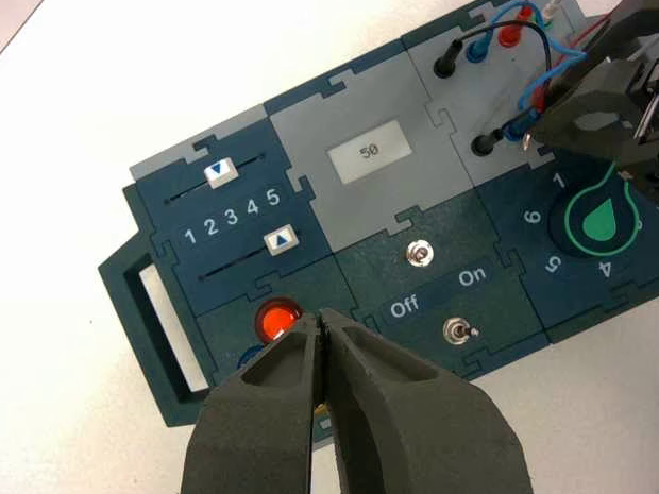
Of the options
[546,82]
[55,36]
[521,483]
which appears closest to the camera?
[521,483]

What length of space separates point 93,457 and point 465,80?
424 millimetres

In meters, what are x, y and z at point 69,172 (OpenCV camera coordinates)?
(-0.228, -0.065, 0.384)

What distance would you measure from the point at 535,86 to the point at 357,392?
273 millimetres

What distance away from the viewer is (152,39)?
0.391 meters

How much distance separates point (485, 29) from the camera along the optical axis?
30.7cm

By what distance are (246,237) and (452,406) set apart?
245 mm

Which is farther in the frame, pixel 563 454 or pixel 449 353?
pixel 563 454

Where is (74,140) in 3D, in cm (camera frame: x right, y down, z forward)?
(-22.3, -9.4, 38.5)

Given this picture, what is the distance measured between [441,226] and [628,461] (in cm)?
27.9

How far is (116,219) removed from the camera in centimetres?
38.5

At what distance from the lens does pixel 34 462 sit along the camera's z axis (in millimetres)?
378

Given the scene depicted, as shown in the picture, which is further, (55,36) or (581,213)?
(55,36)

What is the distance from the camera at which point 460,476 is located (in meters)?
0.071

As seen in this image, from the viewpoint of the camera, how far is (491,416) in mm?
76

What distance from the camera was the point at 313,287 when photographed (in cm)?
31.0

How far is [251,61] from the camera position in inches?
15.47

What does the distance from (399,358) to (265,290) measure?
0.216 m

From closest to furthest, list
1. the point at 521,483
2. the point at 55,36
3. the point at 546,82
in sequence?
the point at 521,483, the point at 546,82, the point at 55,36

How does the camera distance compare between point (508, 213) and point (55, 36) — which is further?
point (55, 36)

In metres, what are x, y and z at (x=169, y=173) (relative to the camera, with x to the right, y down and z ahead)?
(-0.110, -0.051, 0.309)

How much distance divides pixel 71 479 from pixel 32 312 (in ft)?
0.495

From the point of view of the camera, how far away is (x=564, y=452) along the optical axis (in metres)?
0.404
